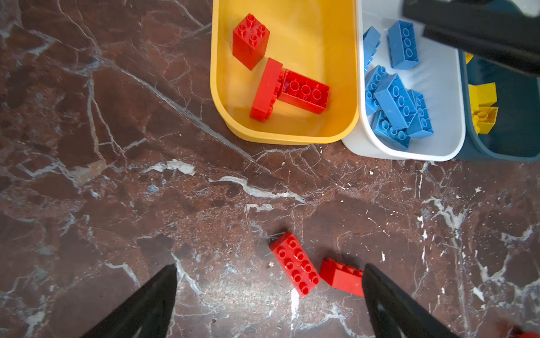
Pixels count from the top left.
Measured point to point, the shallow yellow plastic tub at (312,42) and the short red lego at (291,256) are 279 millimetres apart.
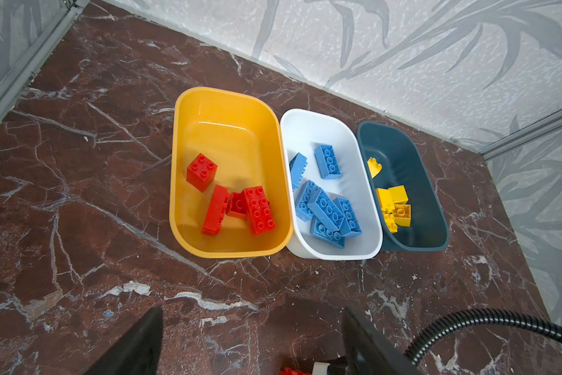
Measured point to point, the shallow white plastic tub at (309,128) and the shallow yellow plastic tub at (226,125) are 160 millimetres apart.
